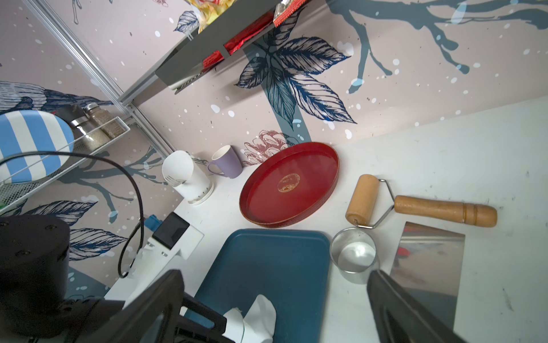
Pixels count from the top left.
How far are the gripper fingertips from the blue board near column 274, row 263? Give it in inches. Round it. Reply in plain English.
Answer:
It measures 12 inches.
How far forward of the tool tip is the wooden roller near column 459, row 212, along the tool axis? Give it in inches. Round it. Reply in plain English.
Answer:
About 6 inches, forward only.
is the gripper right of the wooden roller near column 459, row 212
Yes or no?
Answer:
no
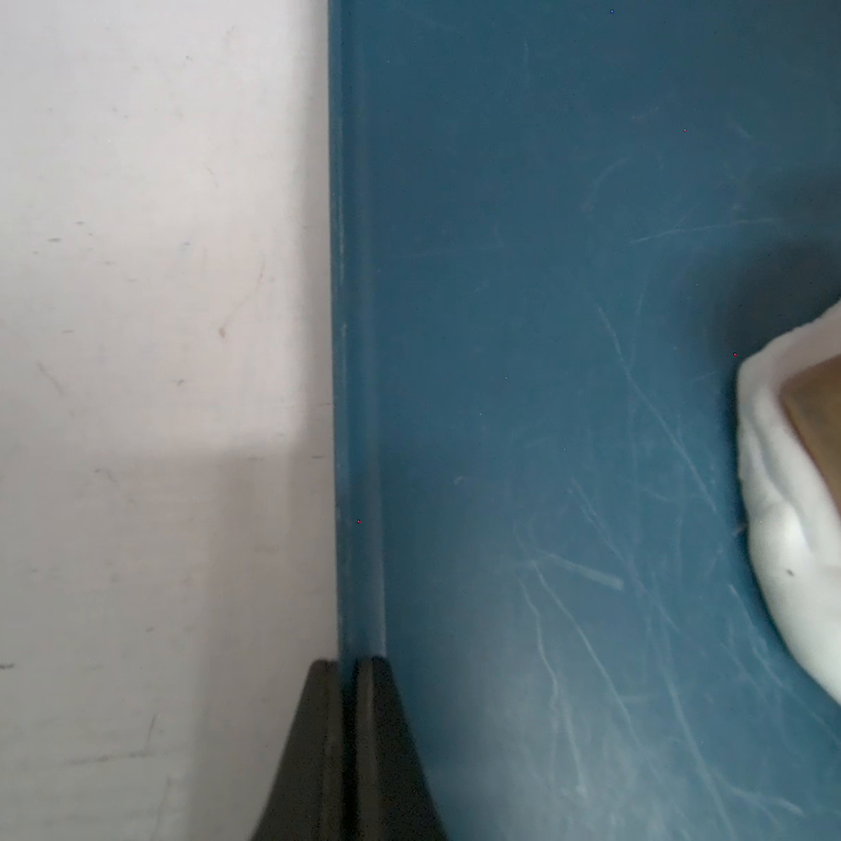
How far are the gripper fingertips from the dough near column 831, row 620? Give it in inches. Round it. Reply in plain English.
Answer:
It measures 4 inches.
